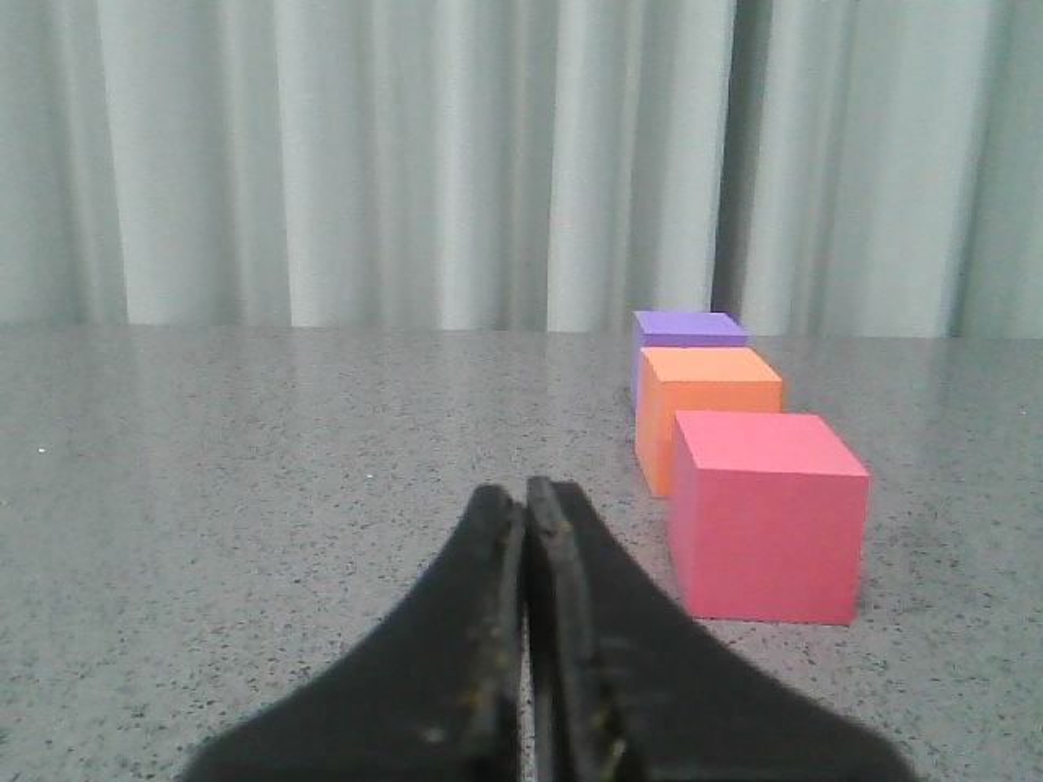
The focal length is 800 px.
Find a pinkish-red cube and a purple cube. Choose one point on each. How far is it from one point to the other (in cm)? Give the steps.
Pinkish-red cube: at (770, 496), depth ≈ 28.3 cm
Purple cube: at (657, 329), depth ≈ 48.1 cm
Offset in the image plane ≈ 6.5 cm
Depth offset = 48.1 − 28.3 = 19.8 cm
Total distance = √(offset in the image plane² + depth offset²) = √(6.5² + 19.8²) = 20.8 cm
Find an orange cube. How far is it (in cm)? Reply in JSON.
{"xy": [682, 378], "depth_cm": 37.8}
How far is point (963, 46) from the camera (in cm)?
65.4
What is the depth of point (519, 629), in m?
0.095
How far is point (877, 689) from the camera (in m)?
0.261
